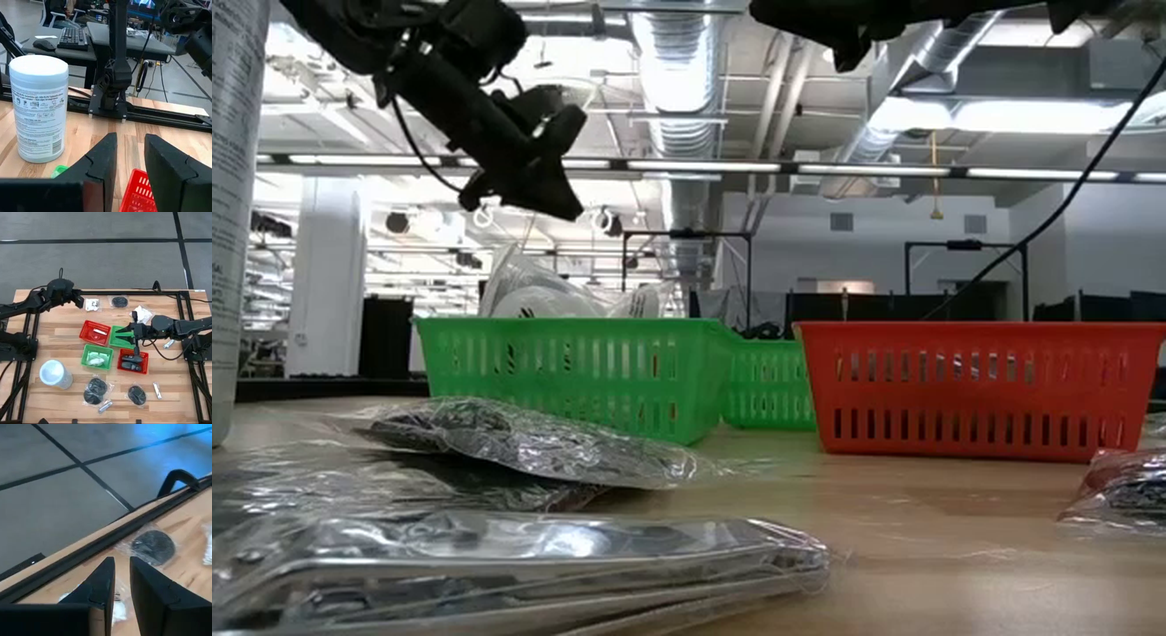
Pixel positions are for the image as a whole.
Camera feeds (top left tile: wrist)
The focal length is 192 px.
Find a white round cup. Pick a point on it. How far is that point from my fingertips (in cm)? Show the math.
Where the fingertips would meet: pixel (130, 139), depth: about 10.9 cm
White round cup: pixel (39, 108), depth: about 35.5 cm
Ahead = object depth - fingertip depth = 35.5 - 10.9 = 24.6 cm
Right of the fingertips: about -14.7 cm
Down from the fingertips: about -1.5 cm
Distance = sqrt(ahead^2 + right^2 + down^2) = sqrt(24.6^2 + (-14.7)^2 + (-1.5)^2) = 28.7 cm
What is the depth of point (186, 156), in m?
0.075
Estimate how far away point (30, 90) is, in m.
0.335
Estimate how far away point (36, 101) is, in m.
0.347
